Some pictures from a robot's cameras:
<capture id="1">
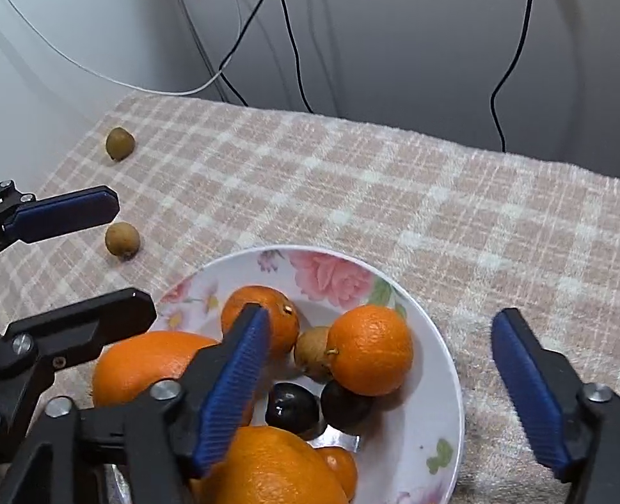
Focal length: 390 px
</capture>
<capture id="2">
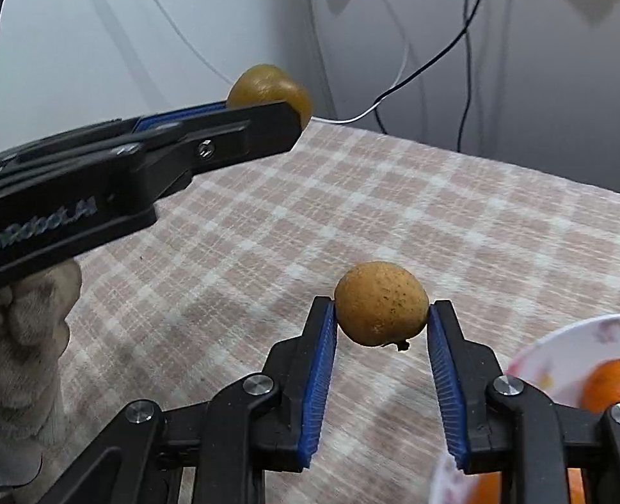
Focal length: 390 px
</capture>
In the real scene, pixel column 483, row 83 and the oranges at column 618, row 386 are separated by 37.2 centimeters, point to point.
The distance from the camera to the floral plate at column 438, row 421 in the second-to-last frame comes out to 14.0 centimeters.
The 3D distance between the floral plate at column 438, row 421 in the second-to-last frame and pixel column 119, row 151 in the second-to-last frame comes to 38.1 centimeters.
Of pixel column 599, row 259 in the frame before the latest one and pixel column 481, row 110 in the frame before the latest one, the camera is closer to pixel column 599, row 259 in the frame before the latest one.
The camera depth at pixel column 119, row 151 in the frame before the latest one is 37.3 centimeters.
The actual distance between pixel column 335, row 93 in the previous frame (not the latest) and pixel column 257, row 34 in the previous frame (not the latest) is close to 13.8 centimeters.
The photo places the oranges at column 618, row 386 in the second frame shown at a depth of 11.7 centimeters.
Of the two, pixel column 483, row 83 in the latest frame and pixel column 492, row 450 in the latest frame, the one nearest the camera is pixel column 492, row 450 in the latest frame.
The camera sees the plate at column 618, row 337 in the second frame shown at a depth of 14.3 centimeters.
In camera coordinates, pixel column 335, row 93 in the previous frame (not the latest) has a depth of 48.8 centimeters.
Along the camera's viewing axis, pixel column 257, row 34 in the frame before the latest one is 46.9 centimeters out.
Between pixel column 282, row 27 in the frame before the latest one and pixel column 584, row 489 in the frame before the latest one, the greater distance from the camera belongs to pixel column 282, row 27 in the frame before the latest one.
